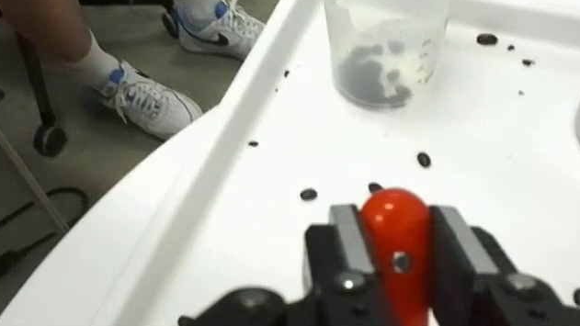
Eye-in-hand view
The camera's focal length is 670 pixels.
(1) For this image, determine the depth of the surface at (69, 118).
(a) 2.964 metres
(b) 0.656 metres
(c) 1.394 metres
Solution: (c)
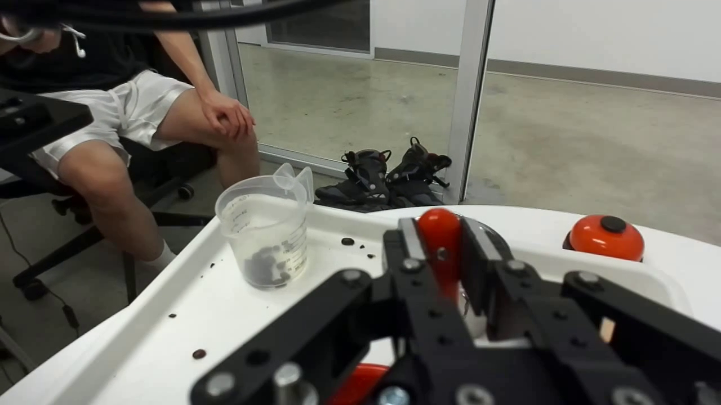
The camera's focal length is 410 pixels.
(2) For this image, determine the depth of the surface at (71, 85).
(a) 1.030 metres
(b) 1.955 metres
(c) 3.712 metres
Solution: (a)
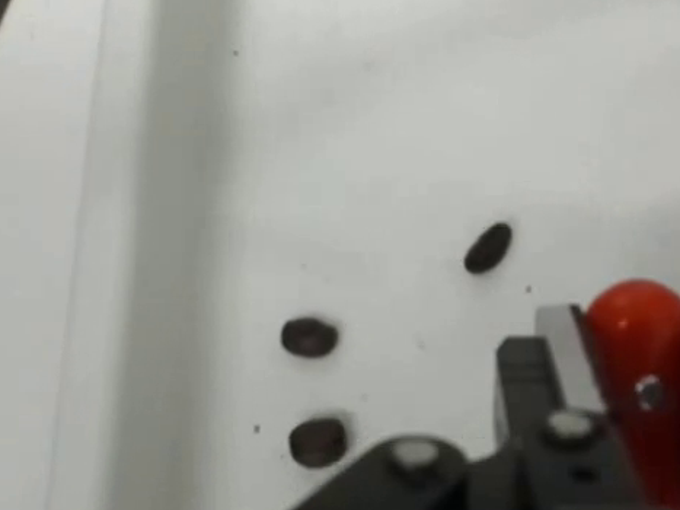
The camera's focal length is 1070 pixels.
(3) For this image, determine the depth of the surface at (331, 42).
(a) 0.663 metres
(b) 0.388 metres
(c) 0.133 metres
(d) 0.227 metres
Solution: (d)
